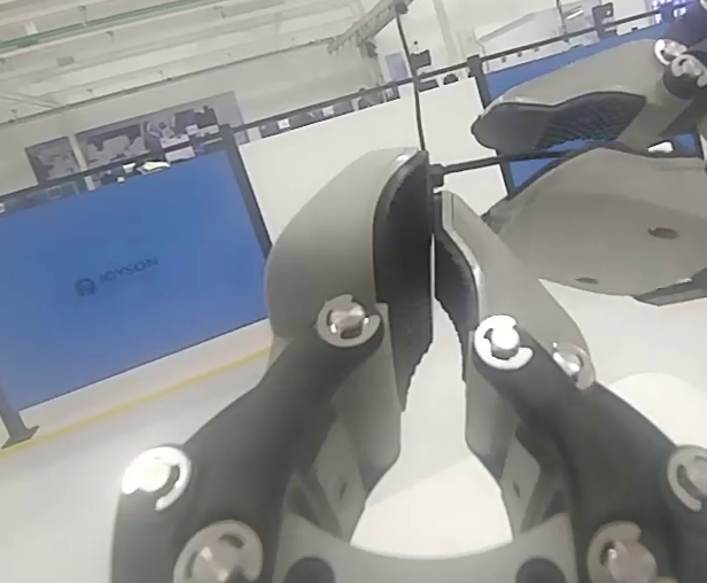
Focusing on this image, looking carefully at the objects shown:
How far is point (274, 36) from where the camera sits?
639.8 centimetres

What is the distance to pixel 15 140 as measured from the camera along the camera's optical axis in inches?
225.90

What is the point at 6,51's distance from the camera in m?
5.537

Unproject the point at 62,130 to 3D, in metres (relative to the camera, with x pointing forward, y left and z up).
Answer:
(5.902, 3.021, 1.672)

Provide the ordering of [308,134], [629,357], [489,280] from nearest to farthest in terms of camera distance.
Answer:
[489,280], [629,357], [308,134]

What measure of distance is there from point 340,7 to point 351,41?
46.8cm

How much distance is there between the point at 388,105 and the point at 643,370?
6.195ft

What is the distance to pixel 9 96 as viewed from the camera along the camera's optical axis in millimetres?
5613

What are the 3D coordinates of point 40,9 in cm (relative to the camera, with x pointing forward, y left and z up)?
(546.9, 314.2, 278.9)

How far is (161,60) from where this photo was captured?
6.138m

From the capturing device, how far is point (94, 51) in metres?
5.869

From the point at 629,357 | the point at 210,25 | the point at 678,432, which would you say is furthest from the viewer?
the point at 210,25

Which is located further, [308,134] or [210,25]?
[210,25]

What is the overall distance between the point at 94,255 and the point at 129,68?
4.027m

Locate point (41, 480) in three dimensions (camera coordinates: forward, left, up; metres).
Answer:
(2.632, 1.320, -0.794)

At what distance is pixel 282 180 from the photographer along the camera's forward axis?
9.701 ft

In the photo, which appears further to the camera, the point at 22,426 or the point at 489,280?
the point at 22,426

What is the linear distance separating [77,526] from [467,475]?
204.2cm

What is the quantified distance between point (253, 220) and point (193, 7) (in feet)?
13.165

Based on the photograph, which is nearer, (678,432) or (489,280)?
(489,280)

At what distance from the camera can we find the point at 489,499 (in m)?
0.544

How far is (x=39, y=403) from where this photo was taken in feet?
10.177

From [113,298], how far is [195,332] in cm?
44.1
